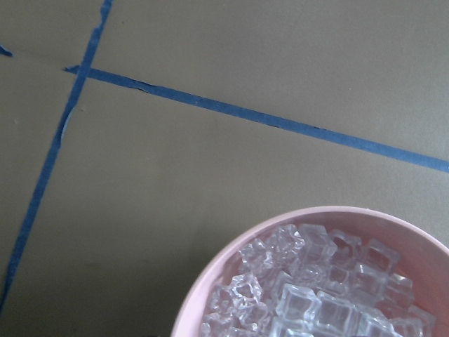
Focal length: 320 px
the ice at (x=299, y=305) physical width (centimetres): 2.8
